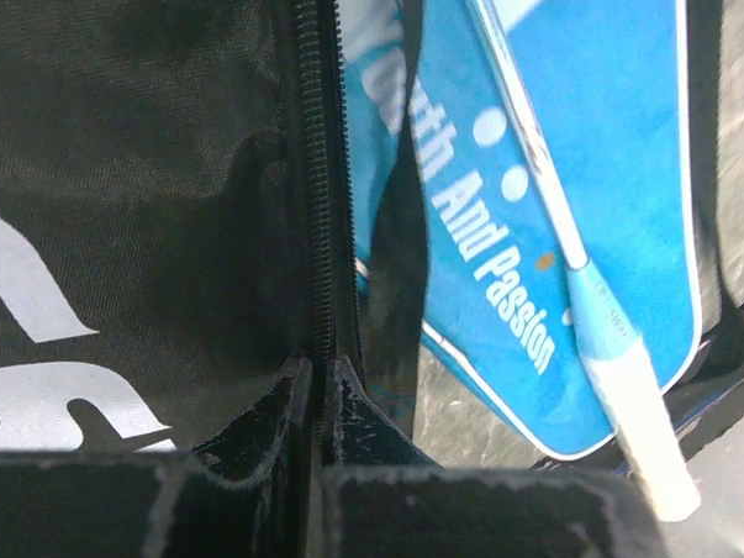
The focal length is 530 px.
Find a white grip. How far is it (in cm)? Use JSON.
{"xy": [624, 382], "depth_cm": 22.5}
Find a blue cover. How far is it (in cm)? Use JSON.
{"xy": [599, 56], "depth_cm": 16.9}
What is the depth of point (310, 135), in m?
0.14
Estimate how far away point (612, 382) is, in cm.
22.5
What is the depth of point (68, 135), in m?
0.13
